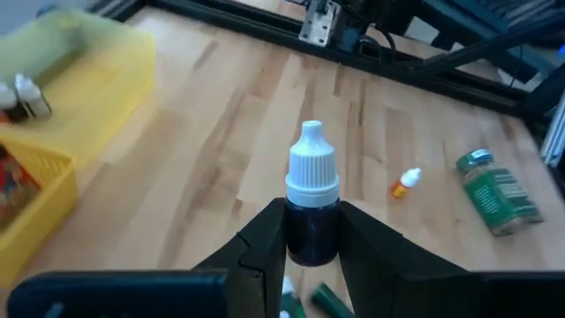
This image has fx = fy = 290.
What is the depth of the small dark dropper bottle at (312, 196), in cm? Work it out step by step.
Real size ≈ 4.6 cm
Edge pixels: (311, 121), (313, 266)
Apparent size = √((313 - 311)² + (266 - 121)²) = 145 px
Depth = focal length × real size / apparent size = 290 × 4.6 / 145 = 9.2 cm
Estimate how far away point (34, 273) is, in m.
0.231
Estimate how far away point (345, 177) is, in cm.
35.9
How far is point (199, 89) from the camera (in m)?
0.401
